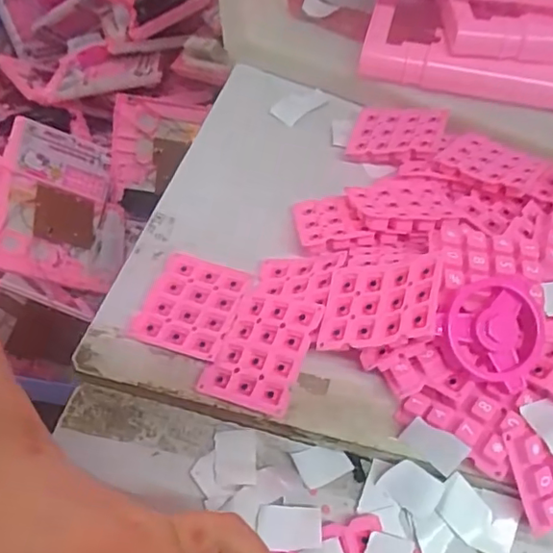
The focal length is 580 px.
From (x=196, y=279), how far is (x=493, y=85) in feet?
0.782

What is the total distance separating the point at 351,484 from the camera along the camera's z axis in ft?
0.905

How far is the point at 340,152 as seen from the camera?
39.6 cm

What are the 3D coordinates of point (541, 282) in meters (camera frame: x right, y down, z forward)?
(0.137, 0.003, 0.289)

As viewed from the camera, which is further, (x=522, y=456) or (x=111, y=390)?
(x=111, y=390)

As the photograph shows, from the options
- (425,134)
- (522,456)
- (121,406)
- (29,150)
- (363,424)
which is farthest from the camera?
(29,150)

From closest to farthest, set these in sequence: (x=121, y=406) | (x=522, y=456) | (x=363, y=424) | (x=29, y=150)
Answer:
1. (x=522, y=456)
2. (x=363, y=424)
3. (x=121, y=406)
4. (x=29, y=150)

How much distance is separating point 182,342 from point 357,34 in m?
0.274

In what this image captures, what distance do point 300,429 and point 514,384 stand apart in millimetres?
105

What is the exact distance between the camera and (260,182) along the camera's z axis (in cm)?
43.1

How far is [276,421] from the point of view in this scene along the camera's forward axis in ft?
0.928

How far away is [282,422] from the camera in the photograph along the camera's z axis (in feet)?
0.928

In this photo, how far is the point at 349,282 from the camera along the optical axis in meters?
0.295

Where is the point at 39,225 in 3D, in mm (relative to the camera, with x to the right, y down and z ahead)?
(-286, -59, 741)

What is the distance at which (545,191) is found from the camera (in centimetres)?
33.7

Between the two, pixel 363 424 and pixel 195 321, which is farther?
pixel 195 321

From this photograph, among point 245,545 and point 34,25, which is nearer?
point 245,545

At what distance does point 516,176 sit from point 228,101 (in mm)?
210

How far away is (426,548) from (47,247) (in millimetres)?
621

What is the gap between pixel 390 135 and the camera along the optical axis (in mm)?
392

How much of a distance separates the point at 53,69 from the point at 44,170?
0.313 meters

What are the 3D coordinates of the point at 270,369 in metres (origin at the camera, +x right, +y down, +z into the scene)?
(-0.003, 0.046, 0.281)

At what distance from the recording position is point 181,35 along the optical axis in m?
0.885
